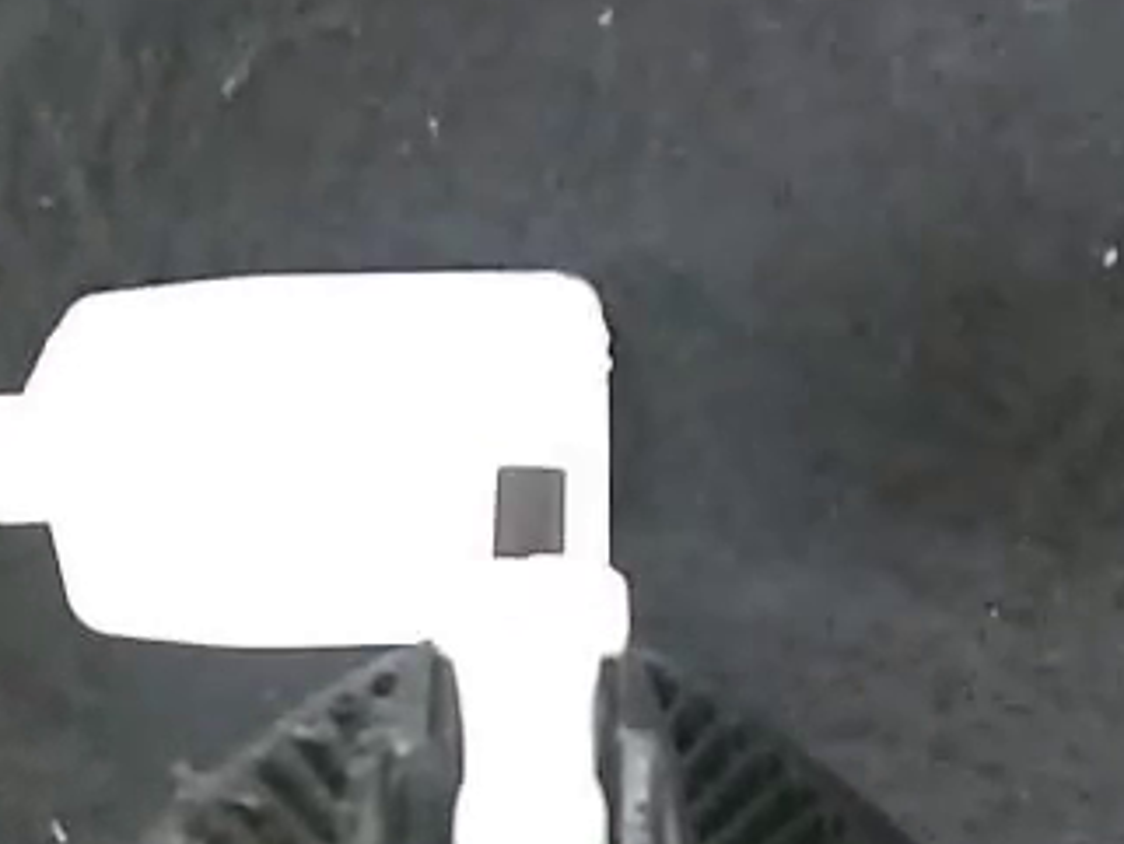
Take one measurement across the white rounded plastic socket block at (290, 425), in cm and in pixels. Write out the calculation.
True size ≈ 3.4 cm
Opposite edges: (290, 278), (290, 646)
Size in the image = 646 - 278 = 368 px
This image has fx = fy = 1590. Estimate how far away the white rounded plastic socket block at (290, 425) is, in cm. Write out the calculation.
Distance = focal length * true size / size in the image = 1590 * 3.4 / 368 = 14.7 cm
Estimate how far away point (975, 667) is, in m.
0.163
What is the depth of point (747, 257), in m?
0.138
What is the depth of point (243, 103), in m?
0.132
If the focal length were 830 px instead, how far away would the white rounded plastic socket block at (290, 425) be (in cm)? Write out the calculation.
Distance = focal length * true size / size in the image = 830 * 3.4 / 368 = 7.7 cm
